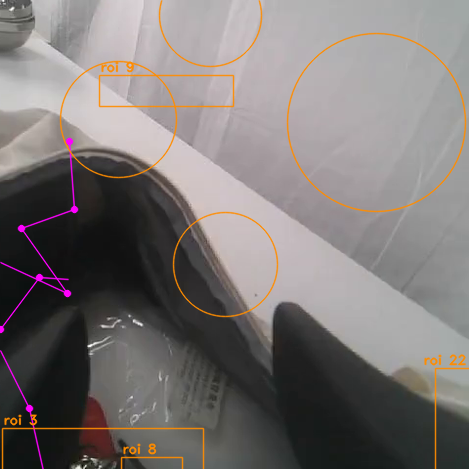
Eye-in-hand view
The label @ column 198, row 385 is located 200 mm from the end effector's fingertips.
